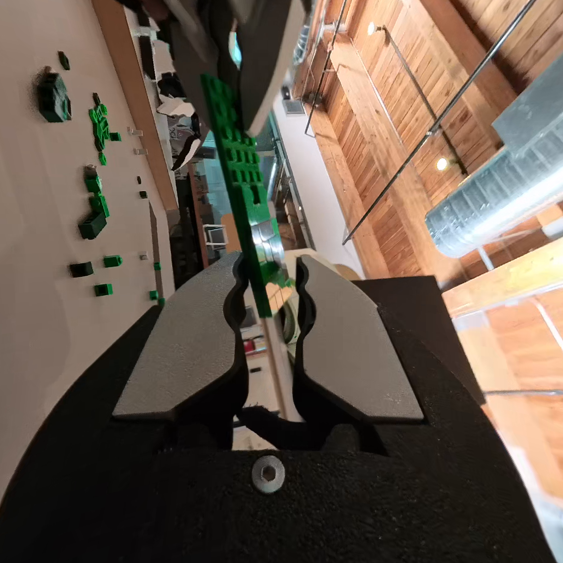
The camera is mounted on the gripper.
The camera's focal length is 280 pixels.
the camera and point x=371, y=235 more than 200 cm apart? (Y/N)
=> Y
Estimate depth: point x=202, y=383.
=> From where the picture was taken, point x=202, y=383 is about 6.8 cm away.
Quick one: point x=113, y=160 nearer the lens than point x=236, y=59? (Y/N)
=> Y
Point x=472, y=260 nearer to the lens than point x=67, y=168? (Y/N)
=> N
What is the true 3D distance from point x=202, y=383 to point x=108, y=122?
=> The straight-line distance between point x=202, y=383 and point x=108, y=122 is 33.3 cm.
